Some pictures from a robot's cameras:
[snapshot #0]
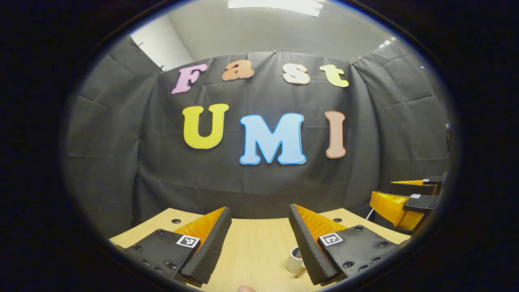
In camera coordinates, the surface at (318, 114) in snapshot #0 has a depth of 552 millimeters.
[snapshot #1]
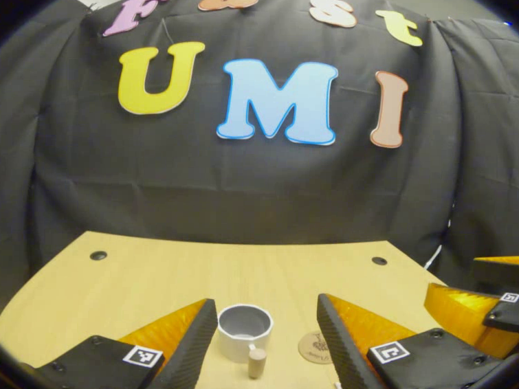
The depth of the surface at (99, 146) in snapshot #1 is 562 millimeters.
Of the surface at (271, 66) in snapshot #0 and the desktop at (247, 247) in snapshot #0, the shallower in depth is the desktop at (247, 247) in snapshot #0.
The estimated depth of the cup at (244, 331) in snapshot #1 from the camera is 305 millimeters.
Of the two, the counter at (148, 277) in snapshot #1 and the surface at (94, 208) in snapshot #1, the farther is the surface at (94, 208) in snapshot #1.
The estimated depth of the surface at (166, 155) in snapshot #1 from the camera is 612 millimeters.
